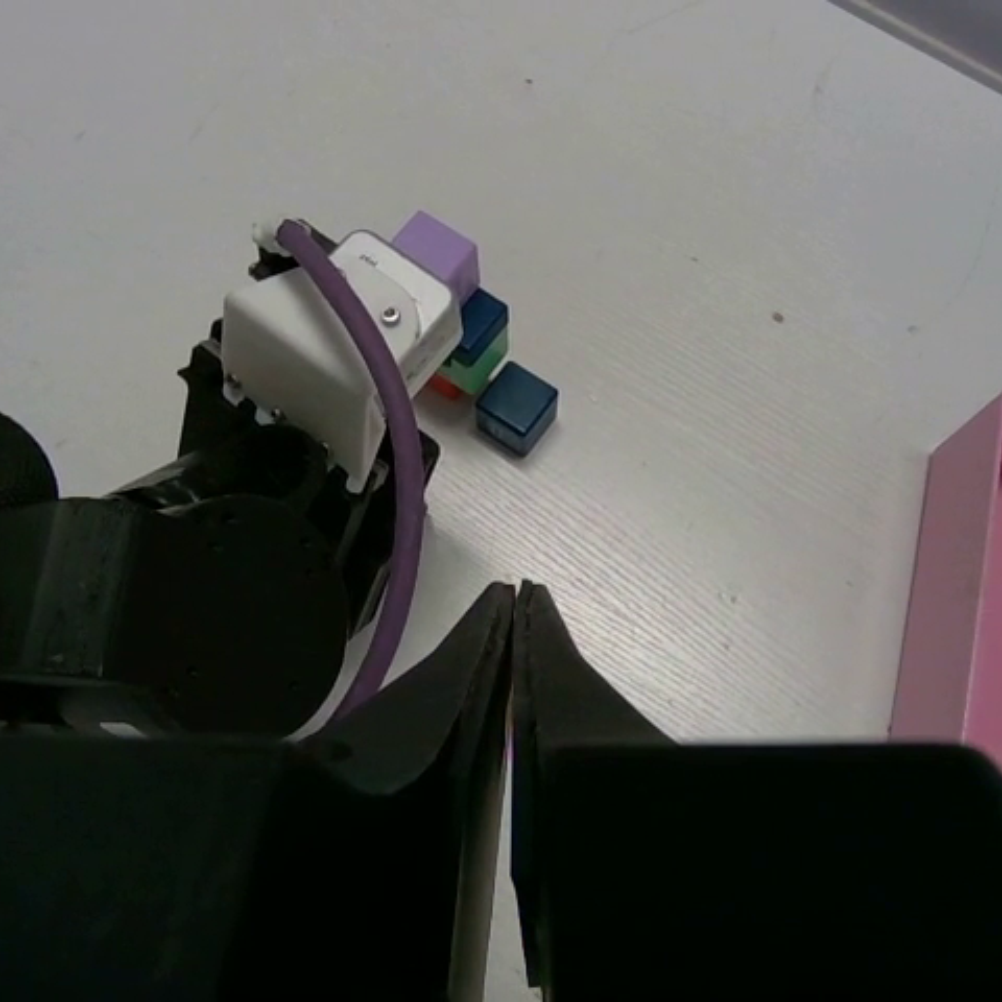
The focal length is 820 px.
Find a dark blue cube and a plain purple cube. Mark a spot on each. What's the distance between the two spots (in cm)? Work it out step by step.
Dark blue cube: pixel (483, 312), depth ≈ 35.3 cm
Plain purple cube: pixel (428, 241), depth ≈ 32.8 cm
Gap across the image ≈ 3.0 cm
Depth gap = 35.3 − 32.8 = 2.5 cm
Straight-line distance = √(gap across the image² + depth gap²) = √(3.0² + 2.5²) = 3.9 cm
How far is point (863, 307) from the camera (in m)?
0.444
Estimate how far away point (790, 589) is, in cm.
39.5
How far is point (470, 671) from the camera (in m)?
0.100
